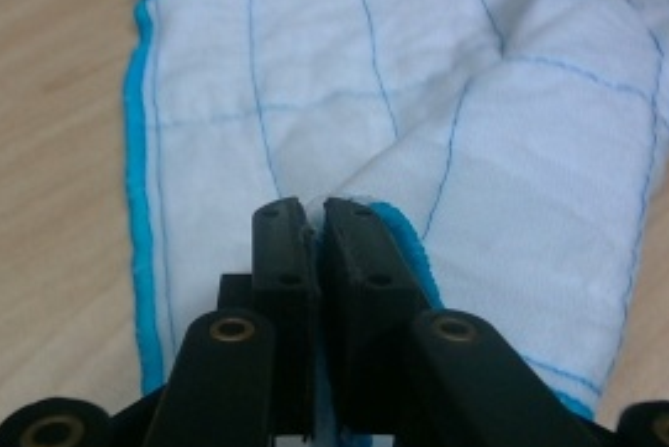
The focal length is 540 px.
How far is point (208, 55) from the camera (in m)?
0.205
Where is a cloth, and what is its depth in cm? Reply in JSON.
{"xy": [470, 77], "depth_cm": 18.3}
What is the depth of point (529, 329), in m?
0.128
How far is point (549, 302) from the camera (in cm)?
13.5
